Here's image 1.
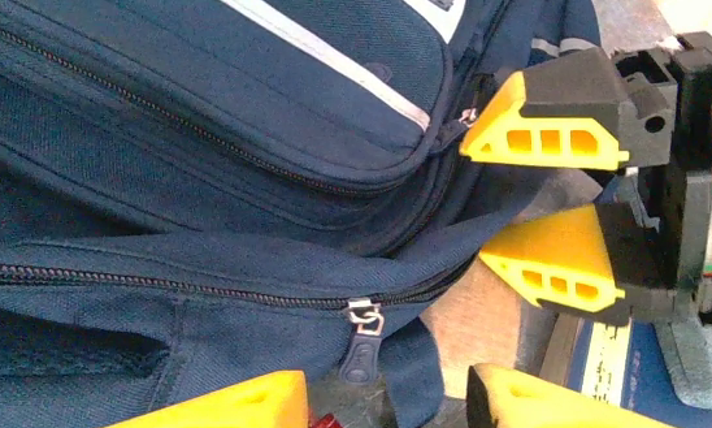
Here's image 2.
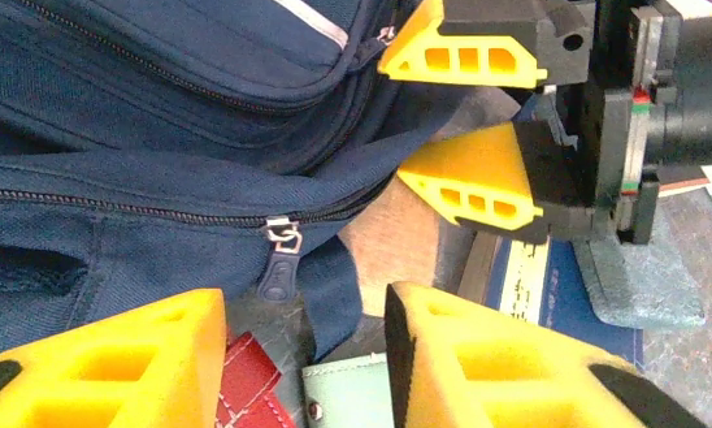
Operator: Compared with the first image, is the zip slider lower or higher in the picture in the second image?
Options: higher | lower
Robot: higher
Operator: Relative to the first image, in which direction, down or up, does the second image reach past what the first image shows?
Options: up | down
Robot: down
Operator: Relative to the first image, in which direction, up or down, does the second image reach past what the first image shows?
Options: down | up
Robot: down
